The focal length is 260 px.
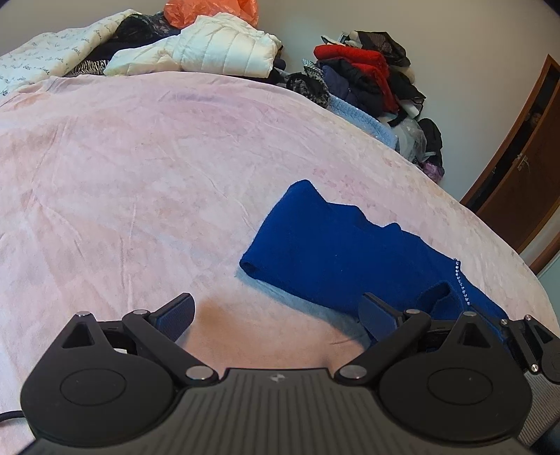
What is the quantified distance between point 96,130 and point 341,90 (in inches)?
61.79

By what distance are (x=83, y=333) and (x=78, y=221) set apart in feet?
0.42

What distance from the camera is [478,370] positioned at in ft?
0.15

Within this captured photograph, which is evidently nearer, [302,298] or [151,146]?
[302,298]

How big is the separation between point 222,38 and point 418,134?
159.9 centimetres

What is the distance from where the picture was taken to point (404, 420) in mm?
39

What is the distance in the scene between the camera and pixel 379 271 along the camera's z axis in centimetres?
23.8

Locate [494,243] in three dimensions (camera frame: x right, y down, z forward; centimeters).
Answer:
(60.0, 2.9, 54.1)

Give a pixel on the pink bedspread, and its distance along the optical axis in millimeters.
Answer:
(139, 157), 239 millimeters

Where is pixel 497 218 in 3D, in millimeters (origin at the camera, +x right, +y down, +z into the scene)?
(2060, -131, 1814)

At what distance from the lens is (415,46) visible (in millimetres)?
1598

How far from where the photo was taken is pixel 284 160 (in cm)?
34.8

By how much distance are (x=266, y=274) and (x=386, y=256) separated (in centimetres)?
13.7

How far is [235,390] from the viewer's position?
52 millimetres

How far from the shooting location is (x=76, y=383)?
4.3 centimetres

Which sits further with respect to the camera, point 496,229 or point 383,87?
point 496,229

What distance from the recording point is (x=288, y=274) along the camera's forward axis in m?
0.20

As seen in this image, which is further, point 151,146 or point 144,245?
point 151,146
